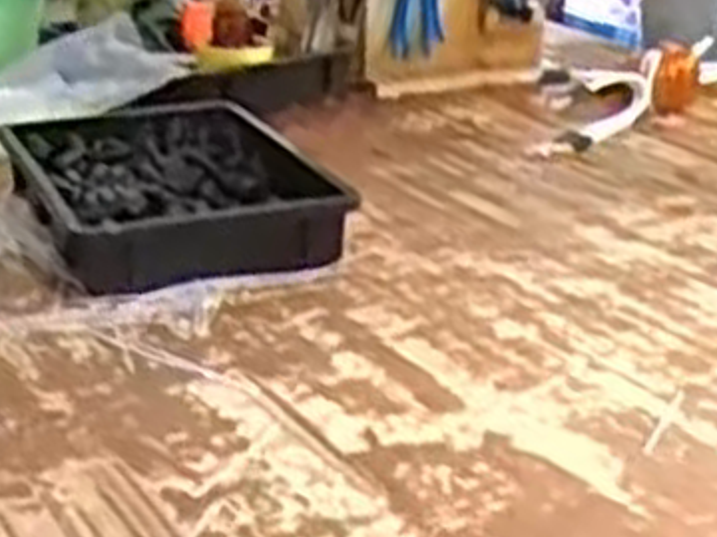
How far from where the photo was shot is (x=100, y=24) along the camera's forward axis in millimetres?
1755

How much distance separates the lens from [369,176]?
4.960ft

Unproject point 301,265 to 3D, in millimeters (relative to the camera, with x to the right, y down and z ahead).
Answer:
(-47, -2, 1246)

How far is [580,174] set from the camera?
1496 mm

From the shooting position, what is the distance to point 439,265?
1.260 m

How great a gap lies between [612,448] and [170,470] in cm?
27.3

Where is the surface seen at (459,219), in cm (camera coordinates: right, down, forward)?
(9.0, -4.3, 137.4)

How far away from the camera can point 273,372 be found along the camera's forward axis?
1057mm

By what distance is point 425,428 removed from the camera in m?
0.970

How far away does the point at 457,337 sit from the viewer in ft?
3.665

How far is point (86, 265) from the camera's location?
1202 mm

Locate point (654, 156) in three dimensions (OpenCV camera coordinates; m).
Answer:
(0.299, -0.113, 1.568)

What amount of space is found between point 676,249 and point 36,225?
0.555m

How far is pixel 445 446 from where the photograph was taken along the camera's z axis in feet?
3.104

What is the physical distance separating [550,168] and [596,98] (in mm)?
193

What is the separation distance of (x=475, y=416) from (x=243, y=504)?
18.9cm

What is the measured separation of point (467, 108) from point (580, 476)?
0.895 meters
